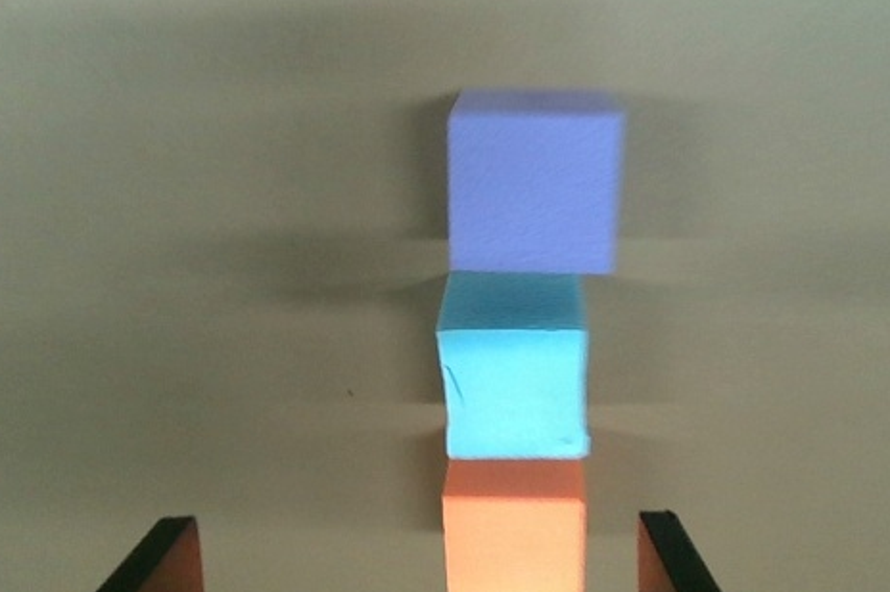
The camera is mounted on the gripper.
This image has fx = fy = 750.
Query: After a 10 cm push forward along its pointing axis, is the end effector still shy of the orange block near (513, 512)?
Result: Yes.
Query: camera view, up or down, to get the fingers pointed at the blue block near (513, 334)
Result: Up.
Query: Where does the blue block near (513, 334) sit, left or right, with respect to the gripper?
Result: Right.
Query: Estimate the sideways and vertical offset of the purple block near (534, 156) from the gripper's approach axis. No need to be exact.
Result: Right: 3 cm, up: 8 cm.
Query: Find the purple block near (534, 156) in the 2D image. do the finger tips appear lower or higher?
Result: Lower.
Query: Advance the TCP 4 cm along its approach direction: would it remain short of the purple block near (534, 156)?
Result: Yes.
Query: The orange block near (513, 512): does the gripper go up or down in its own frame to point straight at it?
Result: Down.
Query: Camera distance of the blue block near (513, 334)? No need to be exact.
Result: 28 cm.
